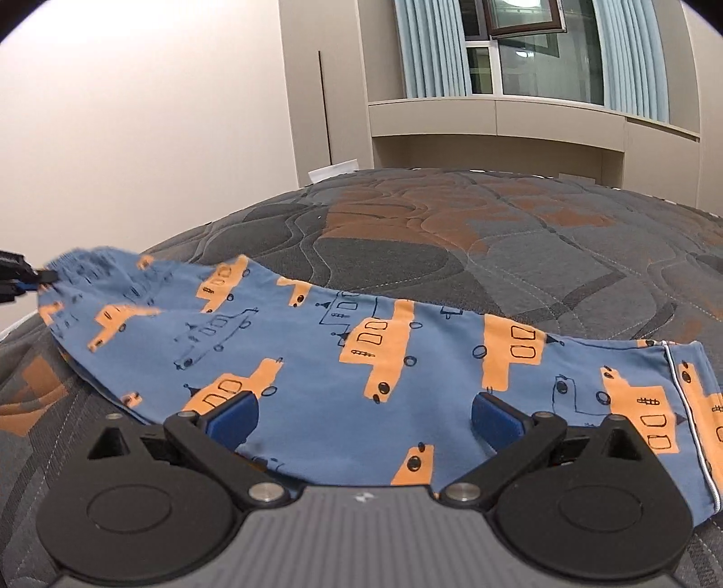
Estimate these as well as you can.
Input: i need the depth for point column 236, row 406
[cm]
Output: Approx. 10.8cm
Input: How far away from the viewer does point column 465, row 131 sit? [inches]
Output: Approx. 59.4in
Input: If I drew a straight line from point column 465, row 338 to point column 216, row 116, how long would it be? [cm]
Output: Approx. 182.5cm
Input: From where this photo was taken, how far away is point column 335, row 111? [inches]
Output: Approx. 68.7in
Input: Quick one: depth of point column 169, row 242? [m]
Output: Approx. 0.651m
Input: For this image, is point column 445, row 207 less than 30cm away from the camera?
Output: No
